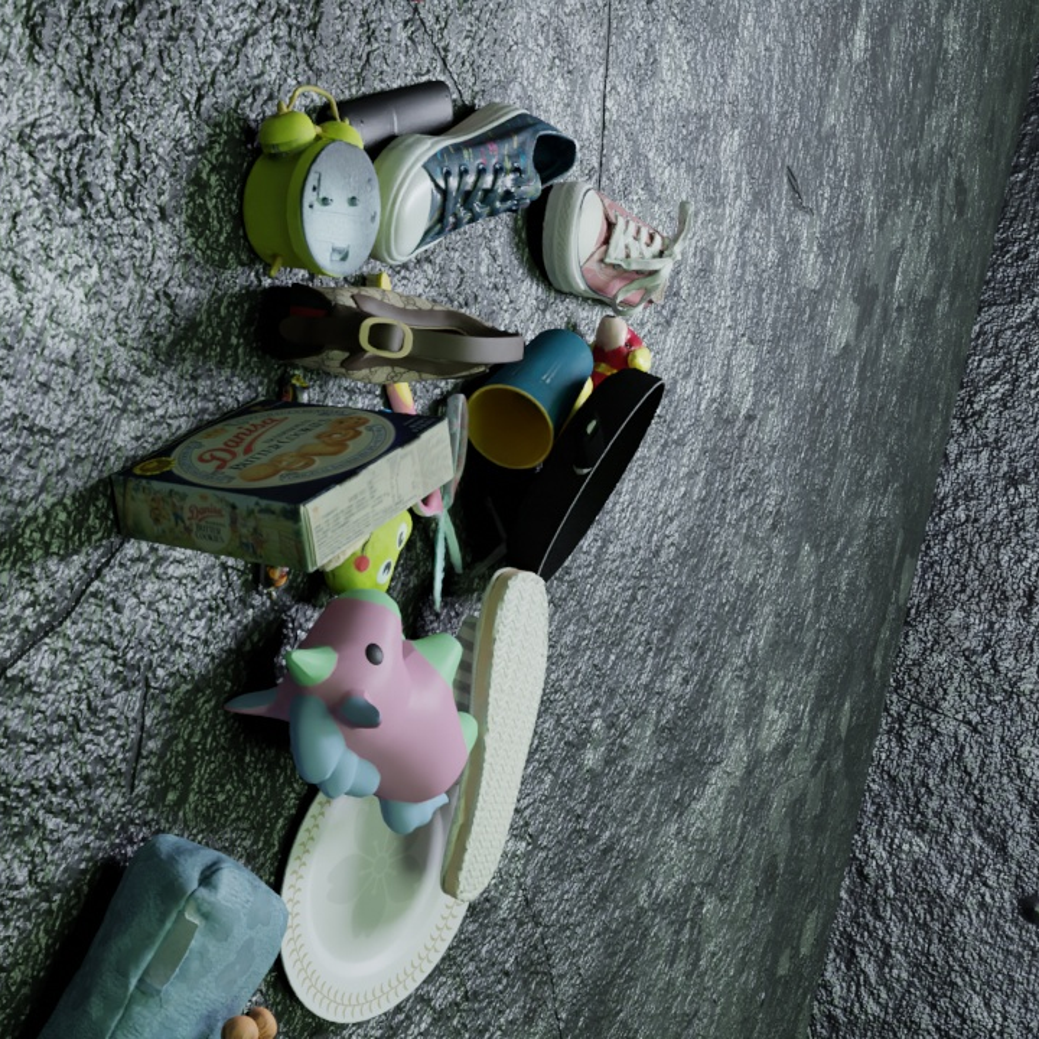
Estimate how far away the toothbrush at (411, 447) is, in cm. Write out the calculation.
Opposite edges: (413, 415), (413, 503)
Physical size parallel to the image plane ≈ 6.6 cm
Apparent size = 503 - 415 = 88 px
Focal length ≈ 1320 px
Distance from the camera = focal length × physical size / apparent size = 1320 × 6.6 / 88 = 99.0 cm
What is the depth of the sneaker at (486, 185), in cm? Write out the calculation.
Opposite edges: (373, 246), (577, 153)
Physical size parallel to the image plane ≈ 15.9 cm
Apparent size = √((577 - 373)² + (246 - 153)²) = 224 px
Distance from the camera = focal length × physical size / apparent size = 1320 × 15.9 / 224 = 93.7 cm
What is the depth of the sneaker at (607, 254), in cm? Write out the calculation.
Opposite edges: (541, 225), (681, 251)
Physical size parallel to the image plane ≈ 12.6 cm
Apparent size = √((681 - 541)² + (251 - 225)²) = 142 px
Distance from the camera = focal length × physical size / apparent size = 1320 × 12.6 / 142 = 117.1 cm
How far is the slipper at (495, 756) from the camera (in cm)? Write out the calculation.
Opposite edges: (516, 568), (472, 901)
Physical size parallel to the image plane ≈ 27.0 cm
Apparent size = √((516 - 472)² + (901 - 568)²) = 336 px
Distance from the camera = focal length × physical size / apparent size = 1320 × 27.0 / 336 = 106.1 cm
